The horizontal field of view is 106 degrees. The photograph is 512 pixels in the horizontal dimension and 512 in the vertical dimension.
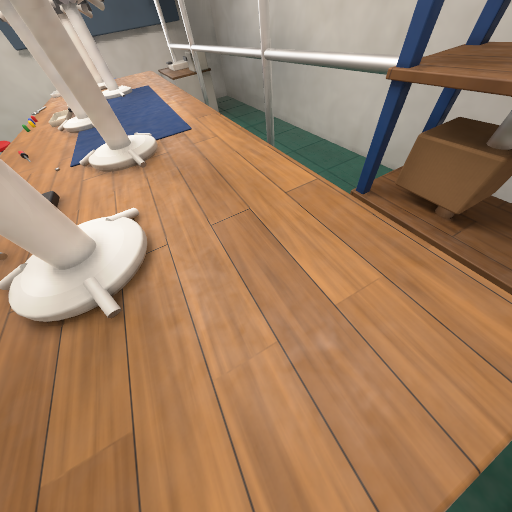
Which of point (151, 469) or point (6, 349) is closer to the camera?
point (151, 469)

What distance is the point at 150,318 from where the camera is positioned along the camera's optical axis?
40.6 cm

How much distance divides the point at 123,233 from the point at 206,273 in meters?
0.26

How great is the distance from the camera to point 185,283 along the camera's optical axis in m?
0.45

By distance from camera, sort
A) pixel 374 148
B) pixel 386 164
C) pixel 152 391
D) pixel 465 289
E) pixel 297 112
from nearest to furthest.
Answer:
1. pixel 152 391
2. pixel 465 289
3. pixel 374 148
4. pixel 386 164
5. pixel 297 112

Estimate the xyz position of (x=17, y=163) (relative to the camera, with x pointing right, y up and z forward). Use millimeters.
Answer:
(-1348, 523, 1088)

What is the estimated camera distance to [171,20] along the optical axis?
3.35 metres

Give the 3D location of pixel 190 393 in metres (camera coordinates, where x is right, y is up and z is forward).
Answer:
(-0.107, -0.225, 0.315)

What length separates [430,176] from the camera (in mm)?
765

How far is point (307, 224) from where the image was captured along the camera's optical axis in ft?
1.71

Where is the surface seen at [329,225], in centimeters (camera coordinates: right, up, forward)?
(19.5, 8.1, 50.9)

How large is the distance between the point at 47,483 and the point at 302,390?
38.2cm

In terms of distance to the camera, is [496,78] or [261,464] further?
[496,78]

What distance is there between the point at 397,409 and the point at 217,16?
221.63 inches

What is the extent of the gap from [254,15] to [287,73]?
98.2cm

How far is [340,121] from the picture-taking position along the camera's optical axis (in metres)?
2.23

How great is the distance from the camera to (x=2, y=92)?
3.10 metres

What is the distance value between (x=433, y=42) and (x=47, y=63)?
8.173 feet

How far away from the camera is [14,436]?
308 millimetres

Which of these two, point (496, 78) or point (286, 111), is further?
point (286, 111)

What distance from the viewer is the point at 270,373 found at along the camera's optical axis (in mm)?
319

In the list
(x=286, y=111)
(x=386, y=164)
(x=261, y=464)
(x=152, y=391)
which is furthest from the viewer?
(x=286, y=111)

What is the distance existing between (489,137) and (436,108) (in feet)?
1.08
